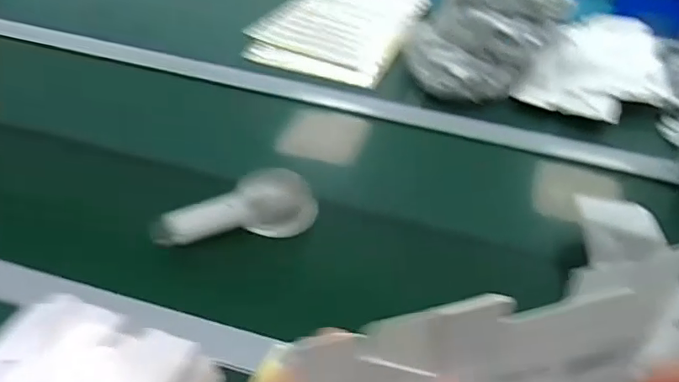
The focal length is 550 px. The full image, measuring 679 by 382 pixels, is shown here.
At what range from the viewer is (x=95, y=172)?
885 millimetres

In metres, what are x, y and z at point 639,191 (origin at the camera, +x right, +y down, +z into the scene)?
(0.437, 0.000, 0.753)

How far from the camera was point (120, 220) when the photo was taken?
2.940ft

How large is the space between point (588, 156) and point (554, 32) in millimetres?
198

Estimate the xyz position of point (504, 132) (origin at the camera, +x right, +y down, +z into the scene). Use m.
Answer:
(0.271, -0.095, 0.874)

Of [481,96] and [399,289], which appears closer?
[399,289]

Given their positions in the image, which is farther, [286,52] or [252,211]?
[286,52]

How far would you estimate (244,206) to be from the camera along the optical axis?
654mm

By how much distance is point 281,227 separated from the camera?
0.653 meters

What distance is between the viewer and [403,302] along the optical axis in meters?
0.696

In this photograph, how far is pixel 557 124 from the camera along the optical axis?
0.826 m

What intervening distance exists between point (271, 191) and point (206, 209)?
0.252ft

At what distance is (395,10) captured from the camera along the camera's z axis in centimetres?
108.2

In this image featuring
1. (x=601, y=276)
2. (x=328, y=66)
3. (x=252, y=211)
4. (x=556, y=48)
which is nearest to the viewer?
(x=601, y=276)

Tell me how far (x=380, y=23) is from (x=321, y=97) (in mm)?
205

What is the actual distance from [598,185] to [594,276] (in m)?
0.706

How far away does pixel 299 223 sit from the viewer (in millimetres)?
660

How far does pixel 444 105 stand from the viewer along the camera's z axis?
0.894 meters

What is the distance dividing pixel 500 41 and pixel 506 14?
42mm

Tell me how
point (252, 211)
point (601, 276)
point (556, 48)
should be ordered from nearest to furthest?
point (601, 276)
point (252, 211)
point (556, 48)

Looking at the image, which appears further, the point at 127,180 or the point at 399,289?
the point at 127,180

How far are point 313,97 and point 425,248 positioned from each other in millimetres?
373

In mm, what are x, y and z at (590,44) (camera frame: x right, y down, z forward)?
(436, -254, 922)
